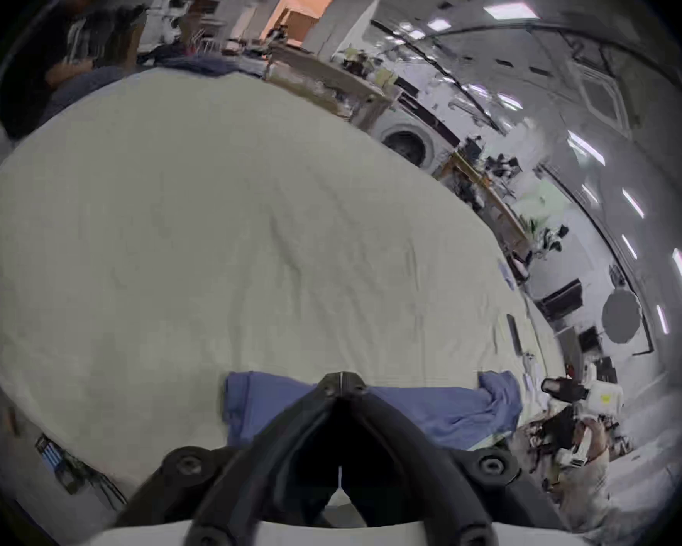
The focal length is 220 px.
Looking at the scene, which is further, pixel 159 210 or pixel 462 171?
pixel 462 171

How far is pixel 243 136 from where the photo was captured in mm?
349

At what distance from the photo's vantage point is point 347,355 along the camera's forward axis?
0.889ft

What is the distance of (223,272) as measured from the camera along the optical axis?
22.2cm

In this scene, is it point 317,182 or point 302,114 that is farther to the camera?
point 302,114

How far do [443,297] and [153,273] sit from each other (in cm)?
55.2

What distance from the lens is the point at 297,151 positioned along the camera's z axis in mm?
430

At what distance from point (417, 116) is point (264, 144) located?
4.314 ft

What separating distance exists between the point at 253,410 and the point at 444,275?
0.54m

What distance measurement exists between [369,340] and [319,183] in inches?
12.20

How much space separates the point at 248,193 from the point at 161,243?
0.15 meters

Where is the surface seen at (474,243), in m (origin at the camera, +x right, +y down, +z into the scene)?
(0.658, -0.148, 0.954)

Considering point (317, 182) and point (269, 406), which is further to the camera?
point (317, 182)

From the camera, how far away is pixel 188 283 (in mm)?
192

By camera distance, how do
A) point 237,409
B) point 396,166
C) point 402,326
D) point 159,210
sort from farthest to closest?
point 396,166 > point 402,326 > point 159,210 > point 237,409

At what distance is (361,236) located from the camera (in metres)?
0.41

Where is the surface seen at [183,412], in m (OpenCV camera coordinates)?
(-0.138, 0.122, 0.134)

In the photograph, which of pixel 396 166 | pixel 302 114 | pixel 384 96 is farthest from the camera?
pixel 384 96

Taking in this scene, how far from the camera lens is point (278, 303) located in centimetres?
24.8

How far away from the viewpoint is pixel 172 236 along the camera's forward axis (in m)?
0.20

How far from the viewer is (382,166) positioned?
0.70 meters

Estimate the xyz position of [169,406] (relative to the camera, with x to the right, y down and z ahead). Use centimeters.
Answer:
(-15.0, 11.6, 12.9)

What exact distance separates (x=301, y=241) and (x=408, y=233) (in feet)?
1.07
